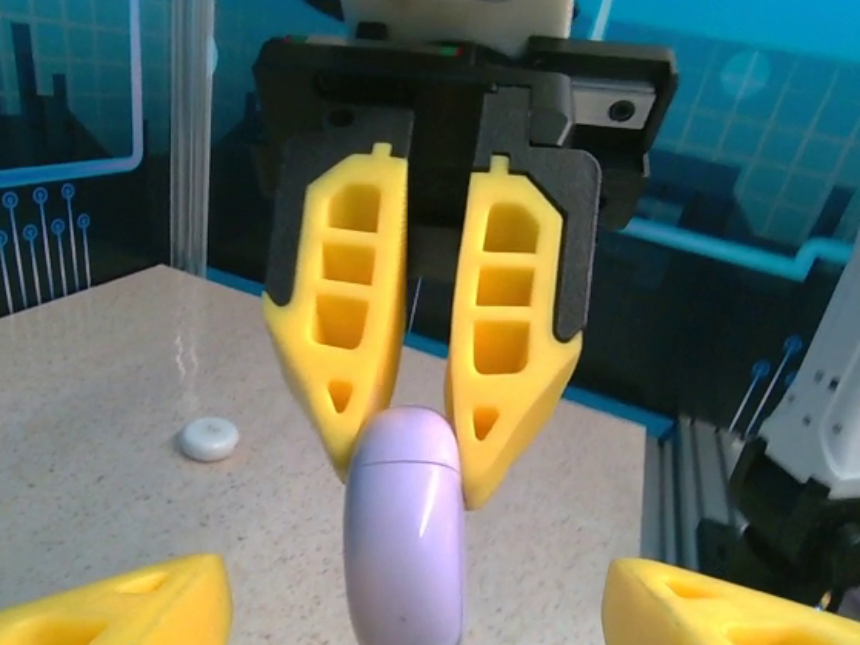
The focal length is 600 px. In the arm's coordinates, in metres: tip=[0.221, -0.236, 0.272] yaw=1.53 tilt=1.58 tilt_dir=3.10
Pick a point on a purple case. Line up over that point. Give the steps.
Purple case: pixel (406, 547)
Where the gripper would land: (415, 588)
Gap right in the picture ≈ -0.002 m
Gap up in the picture ≈ 0.004 m
Picture right, in the arm's axes = (cos(yaw), sin(yaw)) = (cos(1.53), sin(1.53)) = (0.041, 0.999)
Picture up, in the arm's axes = (-sin(yaw), cos(yaw)) = (-0.999, 0.041)
Move = gap right × picture right + gap up × picture up = -0.002 × (0.041, 0.999) + 0.004 × (-0.999, 0.041) = (-0.004, -0.002) m
Target = tip + move = (0.221, -0.236) + (-0.004, -0.002) = (0.217, -0.238) m
Distance to move = √((-0.004)² + (-0.002)²) = 0.004 m
Lined up before the move (within 0.02 m)? 0.004 < 0.02, so yes
